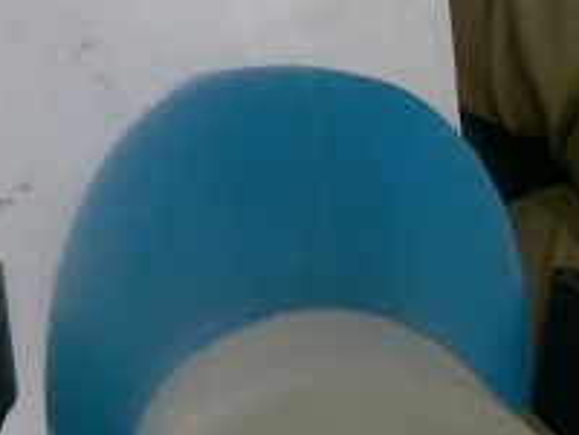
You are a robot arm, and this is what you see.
What distance is pixel 510,166 from the camera at?
A) 0.30 m
B) 0.45 m

B)

depth of pixel 406,30
A) 0.22 m
B) 0.13 m

A)

farther from camera: pixel 571,366 than pixel 123,123?
A) No
B) Yes

A)

What's the distance to pixel 27,204 from the camera position?
A) 0.36 m
B) 0.21 m
C) 0.60 m

B)

If I'm looking through this camera, how far away is pixel 44,192?
A) 0.11 m
B) 0.21 m

B)

Checking: how far is pixel 88,36 from my camera right now?
A) 0.31 m
B) 0.14 m
C) 0.21 m

C)

Find the distance between pixel 406,30 and pixel 571,366.
A) 0.08 m
B) 0.15 m

B)

